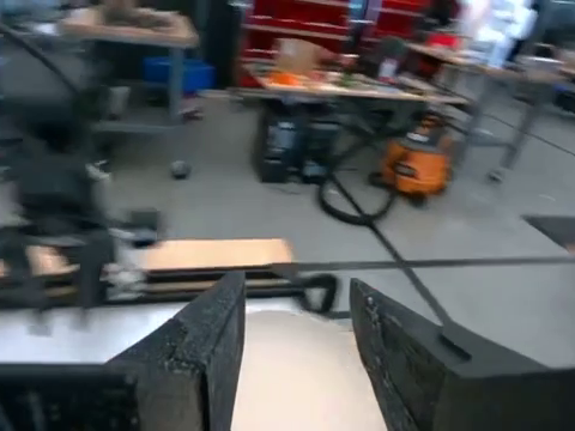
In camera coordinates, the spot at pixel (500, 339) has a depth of 1872 mm.
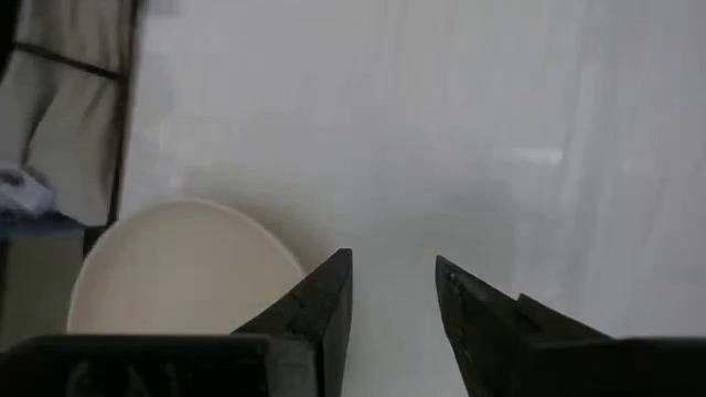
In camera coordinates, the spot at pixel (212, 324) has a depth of 274 mm.
